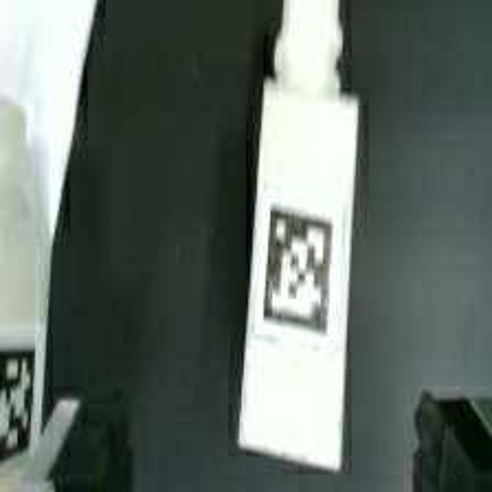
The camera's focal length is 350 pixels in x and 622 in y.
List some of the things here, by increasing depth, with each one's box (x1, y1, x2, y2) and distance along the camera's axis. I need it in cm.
white rectangular tool: [239, 0, 358, 470]; 10.7 cm
white paper sheet: [0, 0, 97, 448]; 14.2 cm

